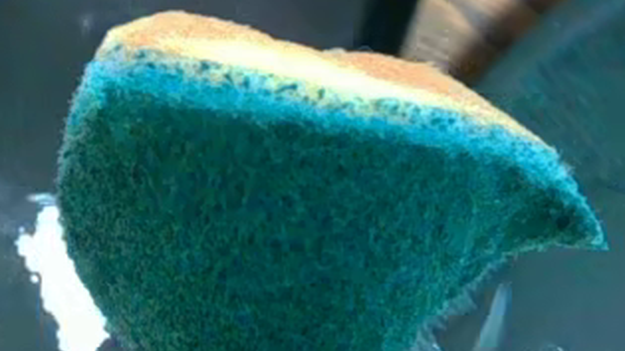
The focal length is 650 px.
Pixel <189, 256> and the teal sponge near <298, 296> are 12 millimeters apart.
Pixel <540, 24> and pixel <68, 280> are 220 millimeters apart.
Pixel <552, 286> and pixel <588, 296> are 20 millimeters apart.
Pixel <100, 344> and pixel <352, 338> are 235 millimeters apart.
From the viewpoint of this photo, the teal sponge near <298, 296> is 64 millimeters away.
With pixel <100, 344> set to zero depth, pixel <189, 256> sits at -209 millimeters.
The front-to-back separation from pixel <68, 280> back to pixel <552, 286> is 40 millimeters.
